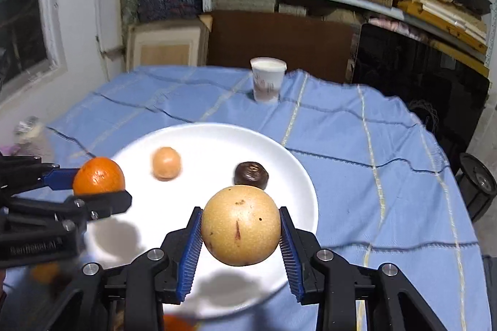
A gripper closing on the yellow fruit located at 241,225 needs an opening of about 3.8 cm.
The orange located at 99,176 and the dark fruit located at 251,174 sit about 17.0 cm from each other.
